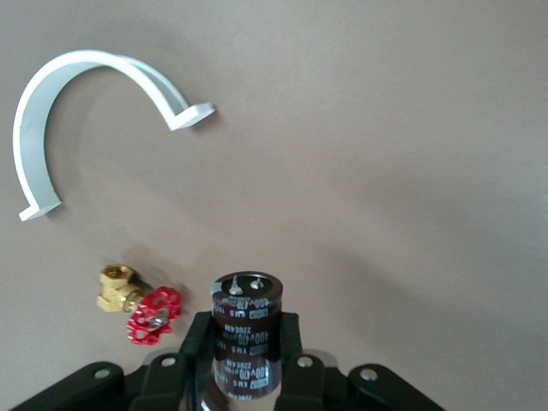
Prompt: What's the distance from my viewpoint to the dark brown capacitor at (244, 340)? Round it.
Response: 0.14 m

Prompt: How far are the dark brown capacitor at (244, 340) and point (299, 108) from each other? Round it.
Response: 0.17 m

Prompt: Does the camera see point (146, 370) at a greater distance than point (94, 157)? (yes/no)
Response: no

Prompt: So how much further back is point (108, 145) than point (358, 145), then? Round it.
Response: 0.05 m

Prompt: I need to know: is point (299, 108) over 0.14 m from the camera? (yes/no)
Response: yes

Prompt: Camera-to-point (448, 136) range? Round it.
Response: 0.23 m

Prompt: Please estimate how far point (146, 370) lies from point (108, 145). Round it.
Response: 0.23 m

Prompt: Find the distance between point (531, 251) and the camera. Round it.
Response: 0.24 m

